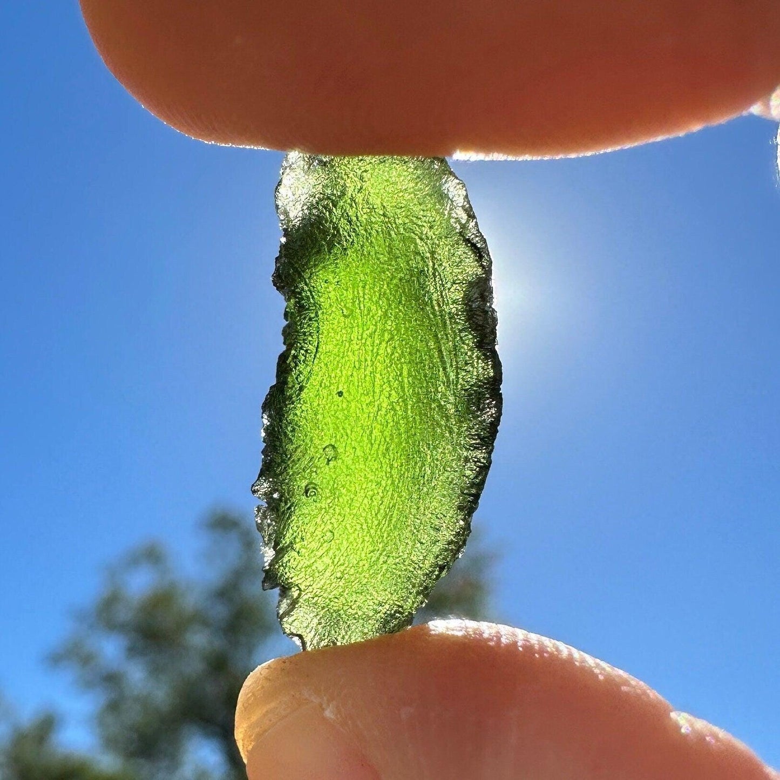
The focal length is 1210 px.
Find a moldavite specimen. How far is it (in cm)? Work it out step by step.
Position in the image: (373, 391)
Opposite edges: (353, 641), (392, 157)
Size in the image = sqrt((392 - 353)**2 + (641 - 157)**2) = 486 px
Actual size ~ 2.5 cm
Distance from the camera = focal length * actual size / size in the image = 1210 * 2.5 / 486 = 6.2 cm
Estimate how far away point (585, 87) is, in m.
0.058
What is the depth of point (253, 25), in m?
0.055
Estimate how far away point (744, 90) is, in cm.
5.8
